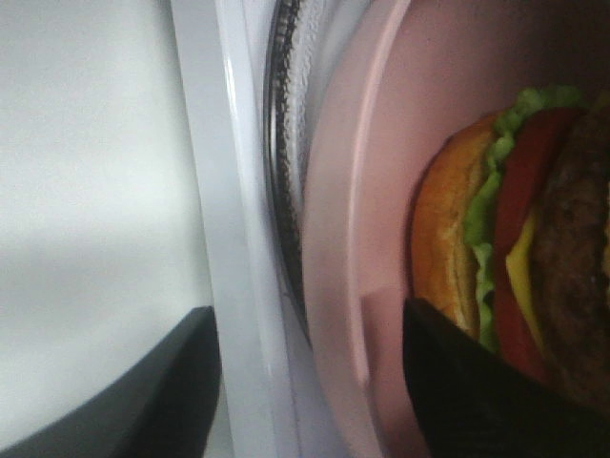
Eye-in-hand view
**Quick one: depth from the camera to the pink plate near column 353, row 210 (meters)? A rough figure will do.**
0.10 m

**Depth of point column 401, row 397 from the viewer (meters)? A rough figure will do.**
0.14 m

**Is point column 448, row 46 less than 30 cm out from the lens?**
yes

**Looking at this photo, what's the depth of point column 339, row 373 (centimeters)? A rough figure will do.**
11 cm

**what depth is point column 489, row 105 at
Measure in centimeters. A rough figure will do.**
18 cm

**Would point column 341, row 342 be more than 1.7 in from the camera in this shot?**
yes

